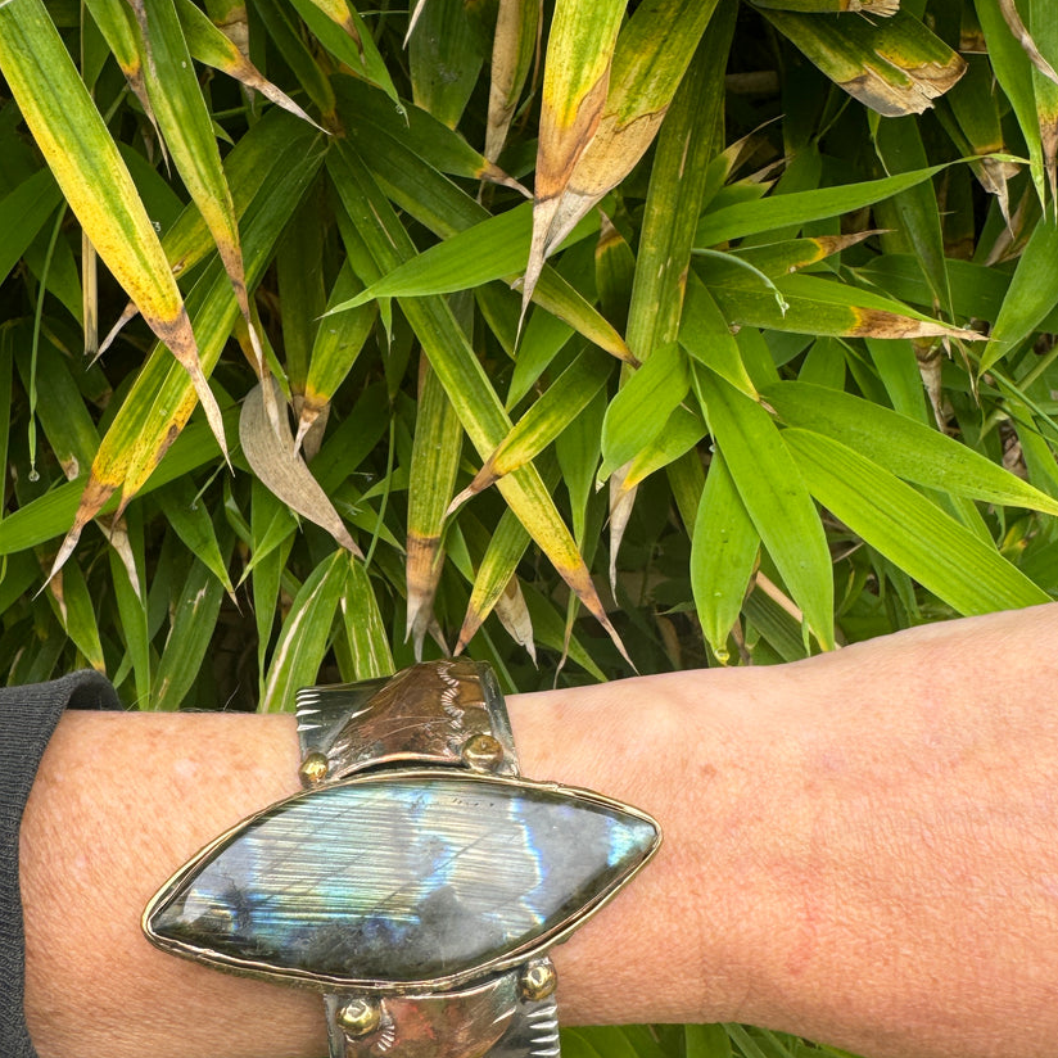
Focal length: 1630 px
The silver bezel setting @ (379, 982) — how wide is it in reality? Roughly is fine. 36 mm
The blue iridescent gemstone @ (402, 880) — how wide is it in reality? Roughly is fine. 33 mm
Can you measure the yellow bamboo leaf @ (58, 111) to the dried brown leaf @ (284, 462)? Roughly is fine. 86 mm
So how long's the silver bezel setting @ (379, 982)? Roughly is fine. 83 mm
